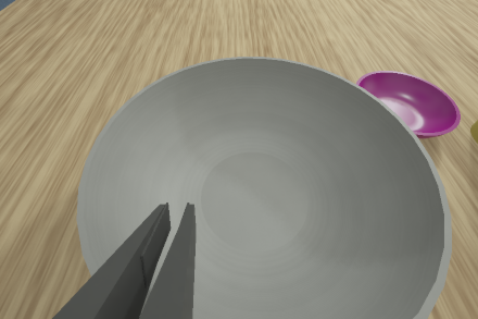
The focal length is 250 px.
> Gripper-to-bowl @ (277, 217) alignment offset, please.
Lining up the fingers on the bowl @ (277, 217) means moving them 56 millimeters right and 34 millimeters down.
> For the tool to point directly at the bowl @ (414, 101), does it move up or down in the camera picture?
To line up on the bowl @ (414, 101), the camera view shows the gripper should go up.
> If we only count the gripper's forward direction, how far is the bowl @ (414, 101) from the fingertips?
Projected onto the approach axis, the distance from the fingertips to the bowl @ (414, 101) comes to 152 millimeters.
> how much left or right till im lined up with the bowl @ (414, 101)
The sideways correction needed to align the end effector with the bowl @ (414, 101) is 209 millimeters right.
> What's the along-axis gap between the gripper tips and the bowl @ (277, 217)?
Ignoring sideways offset, the bowl @ (277, 217) is ahead of the fingertips along the approach axis by 46 millimeters.
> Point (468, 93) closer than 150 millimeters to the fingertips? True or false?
false
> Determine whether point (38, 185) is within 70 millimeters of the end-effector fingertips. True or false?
false
